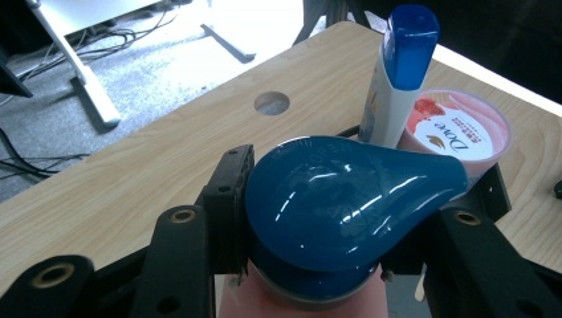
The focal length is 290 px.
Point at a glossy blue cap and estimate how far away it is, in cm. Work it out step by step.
Pixel: (412, 29)
Edge pixels: (384, 41), (432, 52)
Size in the image = √((432 - 384)² + (52 - 41)²) = 49 px
True size ≈ 3.3 cm
Depth = focal length × true size / size in the image = 290 × 3.3 / 49 = 19.5 cm
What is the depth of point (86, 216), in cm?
30.7
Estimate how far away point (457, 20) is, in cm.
111.0
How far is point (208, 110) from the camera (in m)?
0.400
